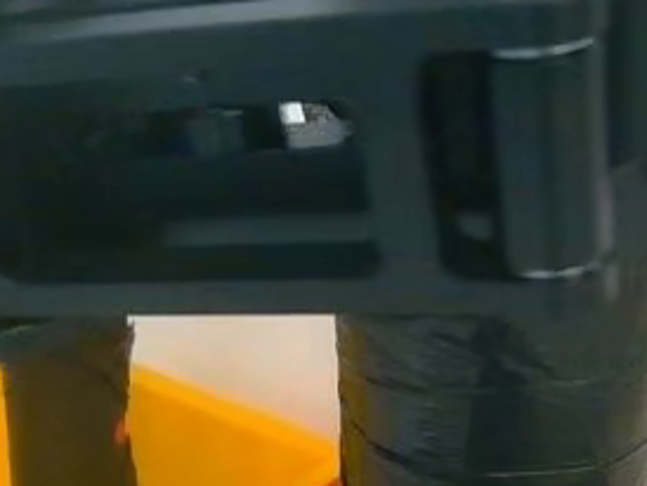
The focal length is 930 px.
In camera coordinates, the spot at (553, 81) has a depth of 0.07 meters.
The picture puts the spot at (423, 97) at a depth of 0.08 meters.
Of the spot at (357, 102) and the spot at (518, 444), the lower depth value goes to the spot at (357, 102).
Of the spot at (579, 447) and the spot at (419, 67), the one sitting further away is the spot at (579, 447).
